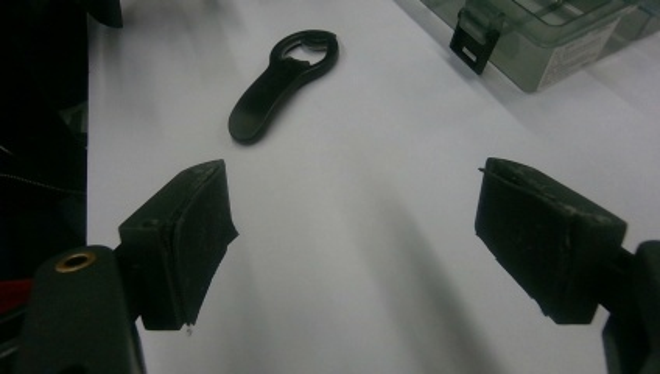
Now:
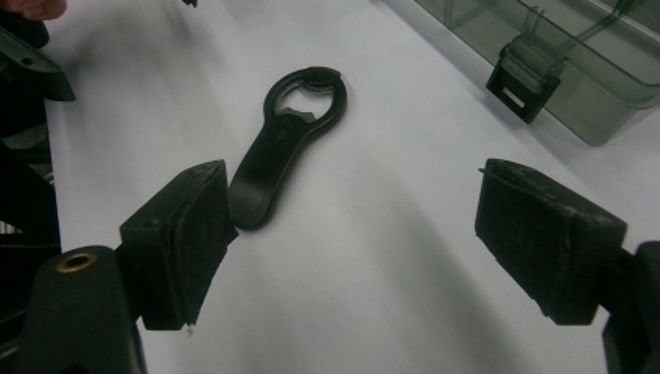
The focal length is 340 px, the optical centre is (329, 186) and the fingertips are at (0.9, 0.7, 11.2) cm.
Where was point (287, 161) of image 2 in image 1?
[282, 92]
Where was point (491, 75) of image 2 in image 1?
[452, 36]
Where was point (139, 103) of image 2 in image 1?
[167, 53]
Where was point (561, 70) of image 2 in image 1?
[500, 25]
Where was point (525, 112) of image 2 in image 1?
[476, 64]
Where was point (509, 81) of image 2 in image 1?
[466, 40]
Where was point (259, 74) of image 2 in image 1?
[270, 33]
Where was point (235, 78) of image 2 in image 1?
[250, 37]
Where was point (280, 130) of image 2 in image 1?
[281, 70]
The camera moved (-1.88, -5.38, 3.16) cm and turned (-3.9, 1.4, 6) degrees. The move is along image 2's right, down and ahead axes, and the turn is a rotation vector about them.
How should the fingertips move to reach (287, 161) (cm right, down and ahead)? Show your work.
Same point in image 1: (282, 92)
Lens distortion: small
Corrected for the turn = (282, 92) rotated by (3.9, -1.4, -6) degrees = (261, 72)
Disparity in y = 72 - 161 = -89 px
Pixels from centre = 72 - 186 = -114 px
Depth = (focal length · move down - pixels from centre · move ahead) / disparity = (340 · (-5.38) - (-114) · 3.16) / (-89) = (-1829.2 - (-360.24)) / (-89) = -1468.96 / (-89) = 16.5 cm
Right of the camera = (x - centre x) · depth / focal length = (287 - 329) · 16.5 / 340 = -2.0 cm
Down from the camera = (y - centre y) · depth / focal length = (161 - 186) · 16.5 / 340 = -1.2 cm
From the fingertips = (right, down, depth) - fingertips = (-2.0, -1.2, 16.5) - (0.9, 0.7, 11.2) = (-2.9, -1.9, 5.3) cm
Between the fingers? no
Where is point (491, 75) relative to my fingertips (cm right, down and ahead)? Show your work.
Same point in image 1: (452, 36)
Lens distortion: small
Corrected for the turn = (452, 36) rotated by (3.9, -1.4, -6) degrees = (429, -3)
Disparity in y = -3 - 75 = -78 px
Pixels from centre = -3 - 186 = -189 px
Depth = (focal length · move down - pixels from centre · move ahead) / disparity = (340 · (-5.38) - (-189) · 3.16) / (-78) = (-1829.2 - (-597.24)) / (-78) = -1231.96 / (-78) = 15.8 cm
Right of the camera = (x - centre x) · depth / focal length = (491 - 329) · 15.8 / 340 = 7.5 cm
Down from the camera = (y - centre y) · depth / focal length = (75 - 186) · 15.8 / 340 = -5.2 cm
From the fingertips = (right, down, depth) - fingertips = (7.5, -5.2, 15.8) - (0.9, 0.7, 11.2) = (6.6, -5.9, 4.6) cm
Between the fingers? no
